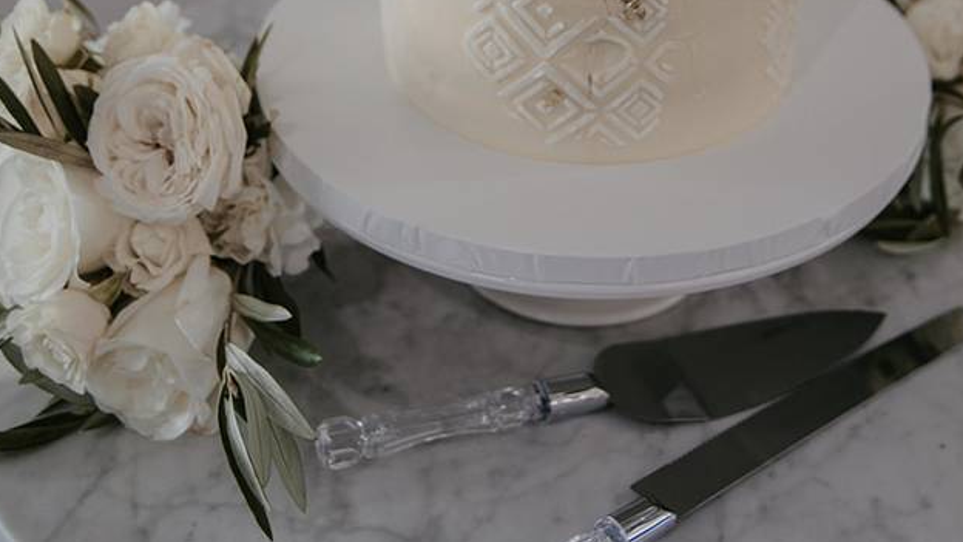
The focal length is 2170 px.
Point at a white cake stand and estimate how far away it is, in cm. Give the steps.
Position in the image: (593, 207)
Edge pixels: (278, 152), (903, 175)
Apparent span = √((903 - 278)² + (175 - 152)²) = 625 px
True span ≈ 26.0 cm
Distance from the camera = focal length × true span / apparent span = 2170 × 26.0 / 625 = 90.3 cm
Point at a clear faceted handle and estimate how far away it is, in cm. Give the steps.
Position in the image: (457, 420)
Edge pixels: (315, 448), (602, 389)
Apparent span = √((602 - 315)² + (448 - 389)²) = 293 px
True span ≈ 12.7 cm
Distance from the camera = focal length × true span / apparent span = 2170 × 12.7 / 293 = 94.1 cm
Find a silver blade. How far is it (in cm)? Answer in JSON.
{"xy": [797, 417], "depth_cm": 94.0}
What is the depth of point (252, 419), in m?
0.867
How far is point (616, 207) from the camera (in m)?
0.884
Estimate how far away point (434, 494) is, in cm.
91.1
